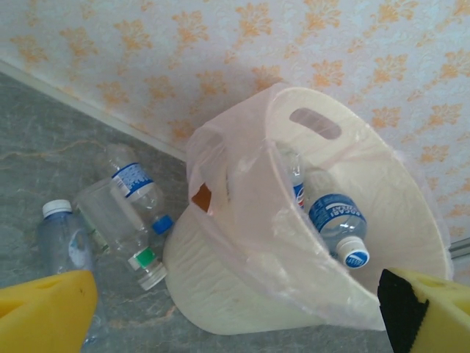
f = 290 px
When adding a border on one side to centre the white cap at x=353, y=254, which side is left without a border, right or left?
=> Left
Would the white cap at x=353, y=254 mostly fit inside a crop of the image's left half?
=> No
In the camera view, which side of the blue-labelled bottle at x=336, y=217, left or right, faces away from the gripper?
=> Right
